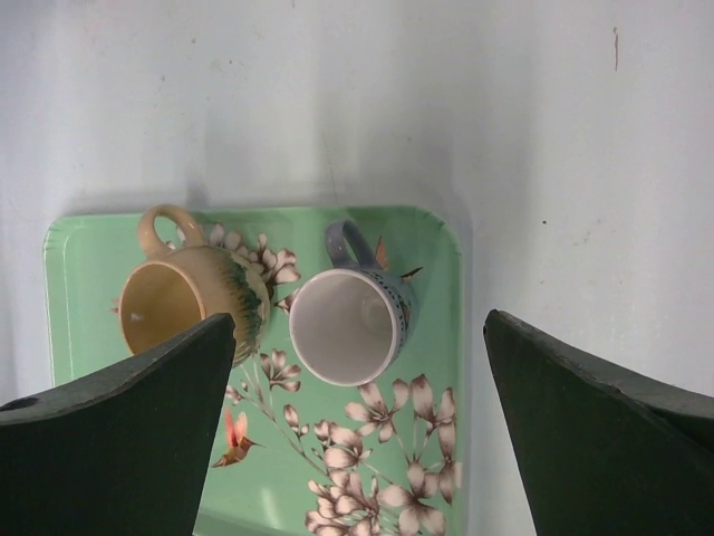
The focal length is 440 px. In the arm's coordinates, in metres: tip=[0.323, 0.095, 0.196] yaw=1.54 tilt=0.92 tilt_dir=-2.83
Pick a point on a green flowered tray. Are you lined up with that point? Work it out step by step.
Green flowered tray: at (360, 462)
Where the gripper would land if lowered straight down: (460, 286)
Error right in the image: about -0.082 m
Error up in the image: about -0.147 m
Image right, in the arm's axes = (cos(yaw), sin(yaw)) = (cos(1.54), sin(1.54)) = (0.031, 1.000)
Image up, in the arm's axes = (-sin(yaw), cos(yaw)) = (-1.000, 0.031)
Move = error right * image right + error up * image up = -0.082 * (0.031, 1.000) + (-0.147) * (-1.000, 0.031) = (0.144, -0.087) m
Goal = tip + move = (0.323, 0.095) + (0.144, -0.087) = (0.467, 0.008) m
Distance to move = sqrt(0.144^2 + (-0.087)^2) = 0.168 m
Lined up (within 0.02 m)? 0.168 >= 0.02, so no
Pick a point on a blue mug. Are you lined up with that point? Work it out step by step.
Blue mug: at (353, 313)
Where the gripper would land if lowered straight down: (460, 286)
Error right in the image: about -0.071 m
Error up in the image: about -0.019 m
Image right, in the arm's axes = (cos(yaw), sin(yaw)) = (cos(1.54), sin(1.54)) = (0.031, 1.000)
Image up, in the arm's axes = (-sin(yaw), cos(yaw)) = (-1.000, 0.031)
Move = error right * image right + error up * image up = -0.071 * (0.031, 1.000) + (-0.019) * (-1.000, 0.031) = (0.017, -0.072) m
Goal = tip + move = (0.323, 0.095) + (0.017, -0.072) = (0.340, 0.023) m
Distance to move = sqrt(0.017^2 + (-0.072)^2) = 0.074 m
Lined up (within 0.02 m)? 0.074 >= 0.02, so no
